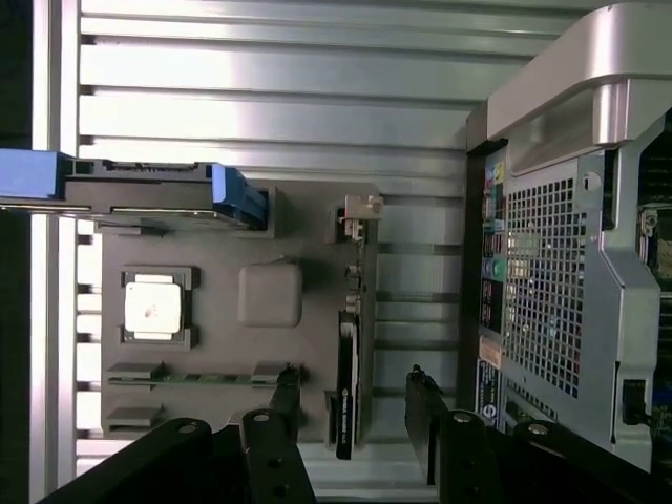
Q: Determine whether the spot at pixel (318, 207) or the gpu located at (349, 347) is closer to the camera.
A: the gpu located at (349, 347)
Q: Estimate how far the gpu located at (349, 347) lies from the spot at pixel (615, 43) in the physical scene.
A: 8.0 inches
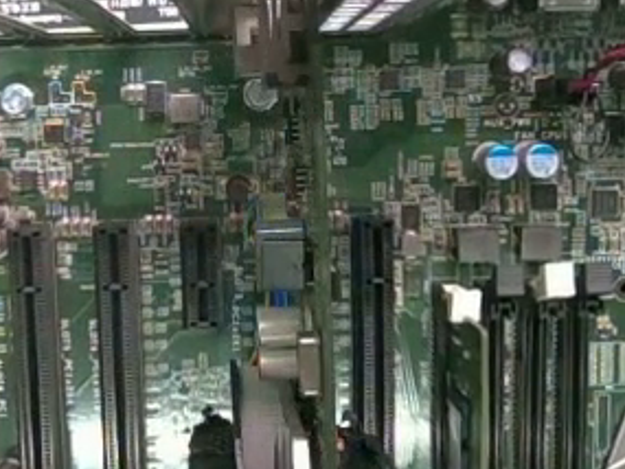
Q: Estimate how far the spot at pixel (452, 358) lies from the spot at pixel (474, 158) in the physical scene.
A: 1.9 inches
